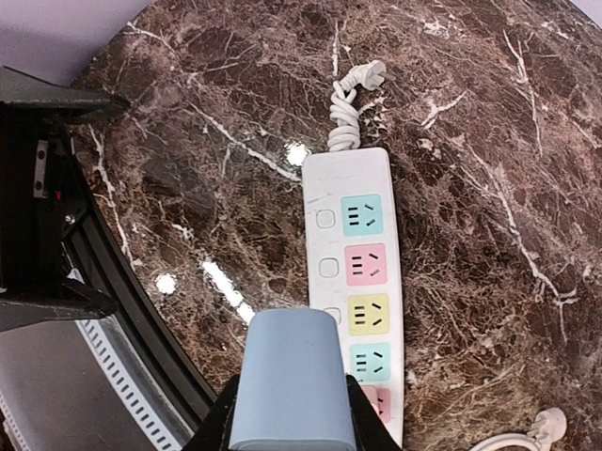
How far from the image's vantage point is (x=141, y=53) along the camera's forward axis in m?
0.401

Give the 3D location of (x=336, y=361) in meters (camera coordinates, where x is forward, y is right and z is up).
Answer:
(0.076, 0.011, -0.034)

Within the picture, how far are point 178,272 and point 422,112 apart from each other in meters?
0.309

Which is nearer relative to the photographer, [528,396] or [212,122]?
[528,396]

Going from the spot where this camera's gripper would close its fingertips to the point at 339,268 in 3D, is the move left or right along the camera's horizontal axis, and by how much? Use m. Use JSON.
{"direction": "right", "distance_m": 0.039}

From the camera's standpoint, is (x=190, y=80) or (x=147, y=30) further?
(x=147, y=30)

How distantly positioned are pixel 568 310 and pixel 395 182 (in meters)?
0.230

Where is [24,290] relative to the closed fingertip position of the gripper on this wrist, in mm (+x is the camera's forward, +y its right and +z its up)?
(39, -147, 17)

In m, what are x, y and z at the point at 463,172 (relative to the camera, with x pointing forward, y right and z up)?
(0.282, 0.167, 0.053)

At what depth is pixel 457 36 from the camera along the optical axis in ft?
0.986

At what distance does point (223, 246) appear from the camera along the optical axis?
0.324 metres

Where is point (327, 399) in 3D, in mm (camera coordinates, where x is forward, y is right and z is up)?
(63, 8, -37)

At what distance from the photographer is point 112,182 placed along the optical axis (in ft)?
1.220

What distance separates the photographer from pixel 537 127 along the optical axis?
26.8 centimetres

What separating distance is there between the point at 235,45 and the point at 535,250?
416 mm

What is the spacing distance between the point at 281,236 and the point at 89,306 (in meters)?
0.205

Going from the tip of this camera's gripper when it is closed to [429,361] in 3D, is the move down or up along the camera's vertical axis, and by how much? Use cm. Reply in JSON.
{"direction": "down", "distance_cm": 7.4}

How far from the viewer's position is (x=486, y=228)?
10.61 inches

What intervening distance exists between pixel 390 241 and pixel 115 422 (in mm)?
400

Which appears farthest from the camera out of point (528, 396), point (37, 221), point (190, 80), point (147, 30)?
point (147, 30)

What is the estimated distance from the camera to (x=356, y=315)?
0.257 meters

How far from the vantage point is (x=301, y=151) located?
32.1 cm

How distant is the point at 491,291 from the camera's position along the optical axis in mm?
260

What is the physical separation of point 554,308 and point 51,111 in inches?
16.53

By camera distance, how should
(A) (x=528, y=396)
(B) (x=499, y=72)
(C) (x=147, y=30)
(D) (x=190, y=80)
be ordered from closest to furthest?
(A) (x=528, y=396) < (B) (x=499, y=72) < (D) (x=190, y=80) < (C) (x=147, y=30)

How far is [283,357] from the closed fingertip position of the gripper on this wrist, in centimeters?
2.9

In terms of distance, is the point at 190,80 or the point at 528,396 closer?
the point at 528,396
